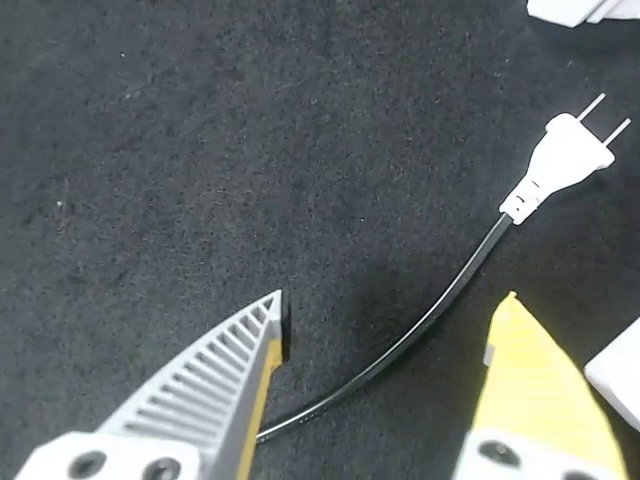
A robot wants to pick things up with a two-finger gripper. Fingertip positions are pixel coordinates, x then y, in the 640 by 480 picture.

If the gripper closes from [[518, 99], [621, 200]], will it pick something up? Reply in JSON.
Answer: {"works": true}

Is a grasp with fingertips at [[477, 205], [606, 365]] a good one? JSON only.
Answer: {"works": false, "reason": "slips"}

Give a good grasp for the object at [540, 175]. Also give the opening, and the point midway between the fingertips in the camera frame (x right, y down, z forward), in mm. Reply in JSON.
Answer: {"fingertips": [[500, 121], [602, 214]], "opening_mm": 49, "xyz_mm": [87, -24, 164]}

